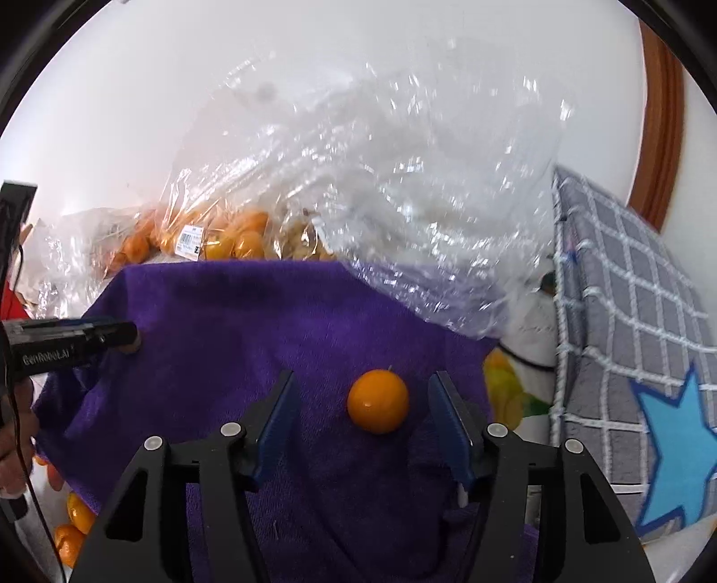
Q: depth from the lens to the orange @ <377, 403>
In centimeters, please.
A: Close to 12.4 centimeters.
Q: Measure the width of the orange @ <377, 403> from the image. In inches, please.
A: Close to 1.2 inches.
